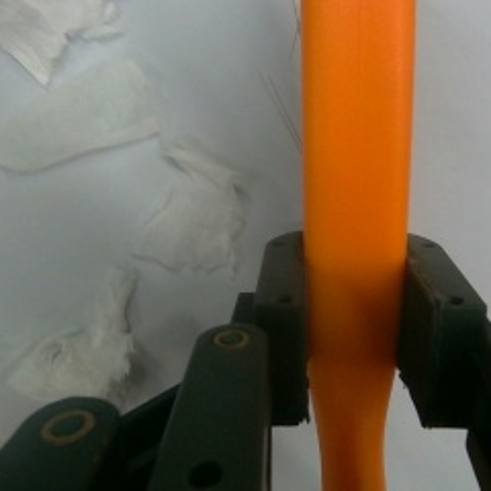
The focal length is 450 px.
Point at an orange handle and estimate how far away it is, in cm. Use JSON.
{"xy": [356, 31], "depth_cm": 8.1}
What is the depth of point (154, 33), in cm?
16.4
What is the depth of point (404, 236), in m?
0.092
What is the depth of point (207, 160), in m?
0.165
